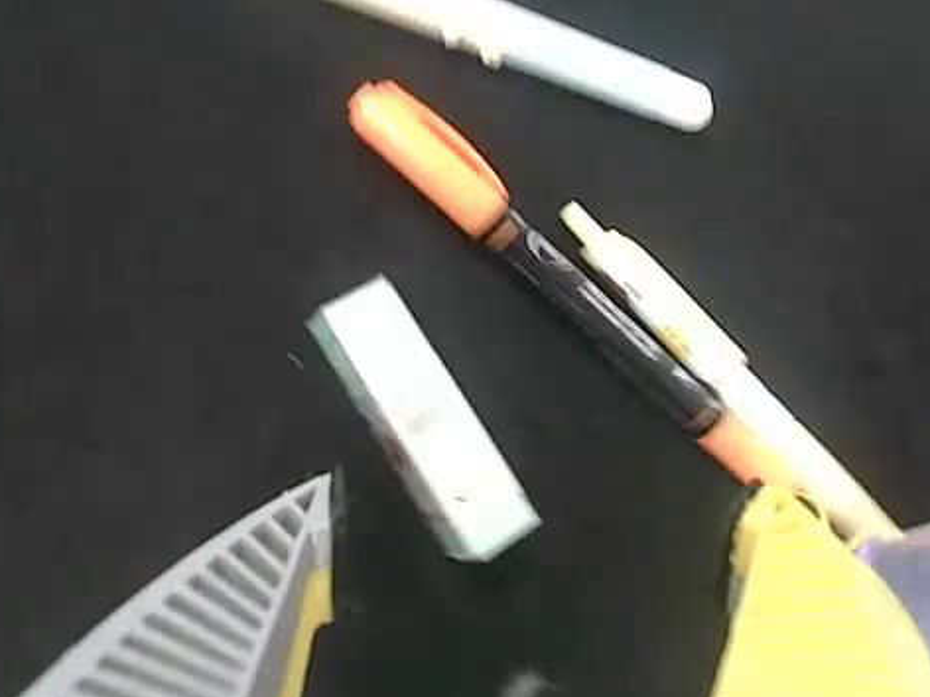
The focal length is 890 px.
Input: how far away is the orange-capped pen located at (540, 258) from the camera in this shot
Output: 216 mm
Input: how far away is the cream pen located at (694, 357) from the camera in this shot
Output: 222 mm
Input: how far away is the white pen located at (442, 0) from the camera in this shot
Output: 225 mm
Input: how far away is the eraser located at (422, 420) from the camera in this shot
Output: 190 mm
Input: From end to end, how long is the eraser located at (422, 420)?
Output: 64 mm
